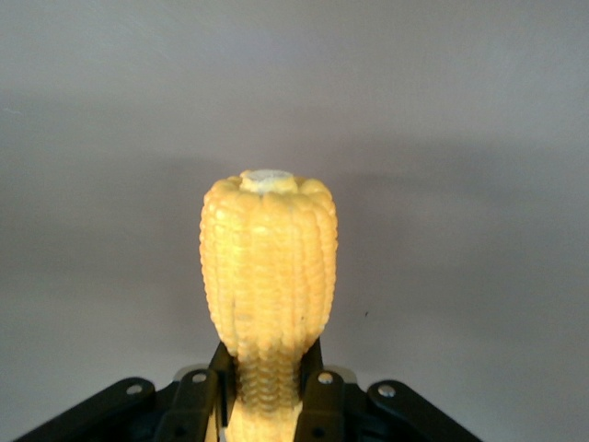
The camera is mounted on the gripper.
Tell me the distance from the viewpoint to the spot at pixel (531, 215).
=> 245 millimeters.
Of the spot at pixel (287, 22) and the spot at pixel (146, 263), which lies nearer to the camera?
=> The spot at pixel (287, 22).
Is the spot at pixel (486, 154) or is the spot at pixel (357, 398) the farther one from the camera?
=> The spot at pixel (486, 154).
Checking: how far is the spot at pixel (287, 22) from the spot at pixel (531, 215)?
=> 205 millimeters.
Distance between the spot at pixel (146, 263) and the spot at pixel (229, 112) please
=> 127 millimeters.
